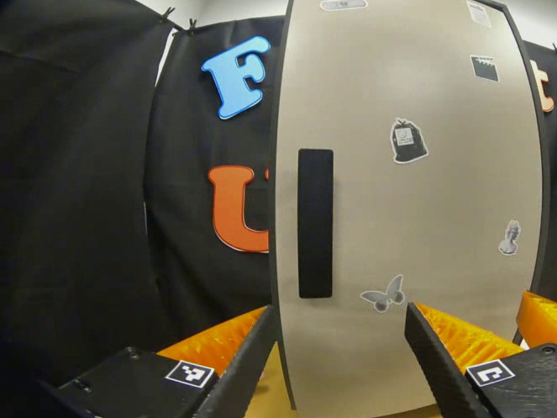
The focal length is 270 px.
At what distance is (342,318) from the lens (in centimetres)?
25.0

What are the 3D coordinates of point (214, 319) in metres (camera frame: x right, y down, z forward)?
(-0.243, 0.430, 0.856)

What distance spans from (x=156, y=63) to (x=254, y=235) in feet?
2.583

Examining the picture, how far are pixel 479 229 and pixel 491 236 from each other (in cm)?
2.0

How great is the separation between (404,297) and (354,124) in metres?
0.205

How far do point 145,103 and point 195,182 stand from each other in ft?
1.237

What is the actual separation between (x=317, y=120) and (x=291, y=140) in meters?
0.034

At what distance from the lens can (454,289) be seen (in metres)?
0.229

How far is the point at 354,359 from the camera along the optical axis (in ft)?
0.829

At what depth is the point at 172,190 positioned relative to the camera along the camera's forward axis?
2.811 ft

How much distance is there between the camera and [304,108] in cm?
24.5

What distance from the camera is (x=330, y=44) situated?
0.238 meters

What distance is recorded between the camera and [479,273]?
0.732ft

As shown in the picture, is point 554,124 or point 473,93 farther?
point 554,124

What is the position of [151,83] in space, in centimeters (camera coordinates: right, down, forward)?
(-49.0, -48.0, 79.6)

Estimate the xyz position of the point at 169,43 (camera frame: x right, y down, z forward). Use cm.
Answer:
(-50.6, -72.9, 84.2)

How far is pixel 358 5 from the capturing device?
0.756 feet

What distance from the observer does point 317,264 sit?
0.246 m

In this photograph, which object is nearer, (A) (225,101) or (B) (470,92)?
(B) (470,92)

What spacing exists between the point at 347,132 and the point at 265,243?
0.592 metres
